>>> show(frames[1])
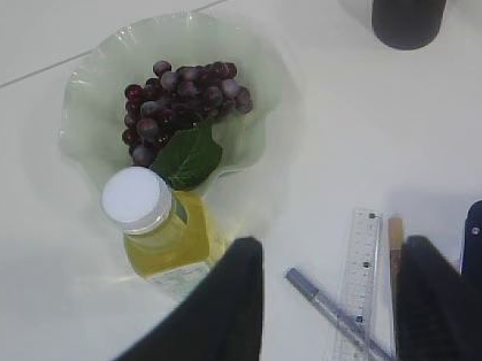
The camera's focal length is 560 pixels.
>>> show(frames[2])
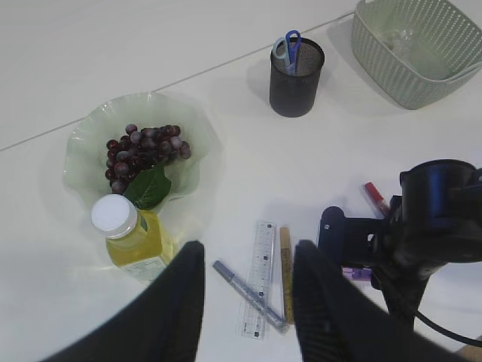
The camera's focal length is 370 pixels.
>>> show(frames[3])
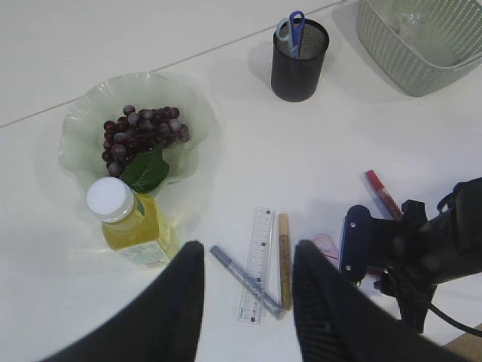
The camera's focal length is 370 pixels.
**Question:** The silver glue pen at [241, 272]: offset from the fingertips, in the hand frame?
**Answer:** left: 0.5 centimeters, down: 24.0 centimeters, forward: 31.9 centimeters

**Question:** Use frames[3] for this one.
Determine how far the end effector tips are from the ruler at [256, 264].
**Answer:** 40.5 centimeters

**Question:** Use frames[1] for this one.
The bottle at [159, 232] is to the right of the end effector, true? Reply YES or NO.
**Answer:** NO

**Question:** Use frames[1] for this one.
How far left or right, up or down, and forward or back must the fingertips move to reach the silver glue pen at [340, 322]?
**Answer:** right: 1.4 centimeters, down: 26.8 centimeters, forward: 30.5 centimeters

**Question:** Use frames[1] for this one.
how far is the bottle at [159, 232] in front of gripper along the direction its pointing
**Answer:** 22.3 centimeters

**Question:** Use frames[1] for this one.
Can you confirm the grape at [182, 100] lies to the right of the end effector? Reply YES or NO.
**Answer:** NO

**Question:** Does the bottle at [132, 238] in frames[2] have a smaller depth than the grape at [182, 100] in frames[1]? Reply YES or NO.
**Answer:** YES

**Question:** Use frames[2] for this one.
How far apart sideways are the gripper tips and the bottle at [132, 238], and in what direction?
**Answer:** left: 11.5 centimeters

